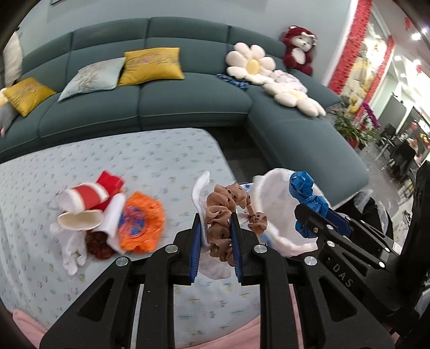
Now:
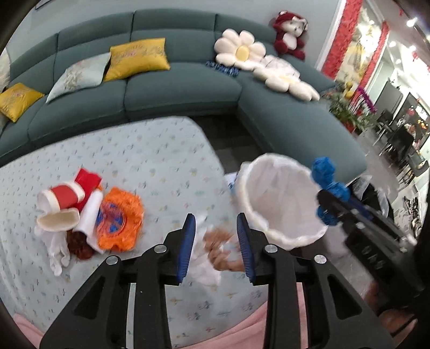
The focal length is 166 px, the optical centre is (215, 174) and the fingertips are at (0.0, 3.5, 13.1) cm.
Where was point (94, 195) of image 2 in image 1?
[117, 198]
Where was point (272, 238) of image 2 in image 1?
[283, 244]
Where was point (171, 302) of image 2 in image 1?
[189, 301]
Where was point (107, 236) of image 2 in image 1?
[129, 238]
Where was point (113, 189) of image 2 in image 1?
[136, 193]
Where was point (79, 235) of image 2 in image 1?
[100, 235]
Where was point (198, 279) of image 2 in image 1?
[216, 279]
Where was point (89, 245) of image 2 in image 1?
[109, 246]
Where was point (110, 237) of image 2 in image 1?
[132, 239]
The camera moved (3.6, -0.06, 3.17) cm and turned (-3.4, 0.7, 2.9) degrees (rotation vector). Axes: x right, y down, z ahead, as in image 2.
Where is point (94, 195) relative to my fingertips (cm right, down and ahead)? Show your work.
In image 1: (117, 198)
Lens distortion: too large to triangulate
Estimated depth ≈ 25.1 cm
Right of the camera ≈ -22.9 cm
Down from the camera ≈ 4.0 cm
Offset = (right, down, depth) − fingertips = (-22.9, 4.0, 25.1) − (0.0, 3.5, 13.1) = (-22.9, 0.5, 12.0) cm
Between the fingers? no
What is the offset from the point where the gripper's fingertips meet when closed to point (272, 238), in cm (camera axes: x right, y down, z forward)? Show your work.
In image 1: (283, 244)
Lens distortion: too large to triangulate
Estimated depth ≈ 29.3 cm
Right of the camera ≈ 11.1 cm
Down from the camera ≈ 12.4 cm
Offset = (right, down, depth) − fingertips = (11.1, 12.4, 29.3) − (0.0, 3.5, 13.1) = (11.1, 8.9, 16.2) cm
Between the fingers? no
